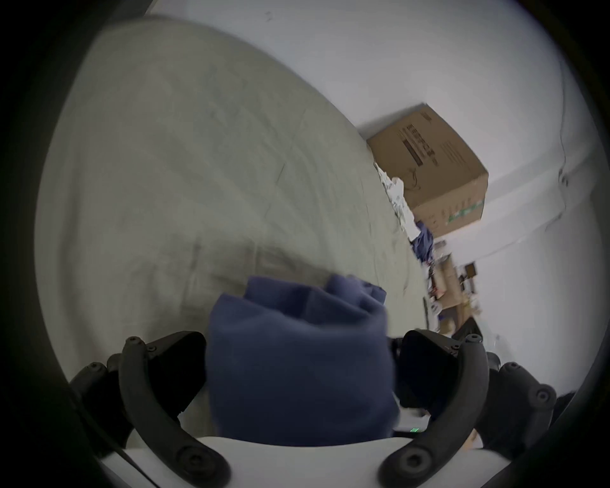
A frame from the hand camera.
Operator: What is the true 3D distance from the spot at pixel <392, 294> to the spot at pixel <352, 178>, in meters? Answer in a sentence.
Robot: The distance of the spot at pixel <392, 294> from the spot at pixel <352, 178> is about 0.277 meters.
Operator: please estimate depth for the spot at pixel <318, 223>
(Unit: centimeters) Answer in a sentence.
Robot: The spot at pixel <318, 223> sits 22.2 centimeters from the camera.
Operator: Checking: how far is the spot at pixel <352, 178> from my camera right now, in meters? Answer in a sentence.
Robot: The spot at pixel <352, 178> appears at a camera distance of 0.399 meters.
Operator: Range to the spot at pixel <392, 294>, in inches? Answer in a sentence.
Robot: In this image, the depth of the spot at pixel <392, 294> is roughly 13.3 inches.
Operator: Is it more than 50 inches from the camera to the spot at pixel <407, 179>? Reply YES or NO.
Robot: NO
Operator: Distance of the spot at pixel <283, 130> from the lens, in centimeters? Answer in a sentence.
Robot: From the viewpoint of this photo, the spot at pixel <283, 130> is 24.9 centimeters away.
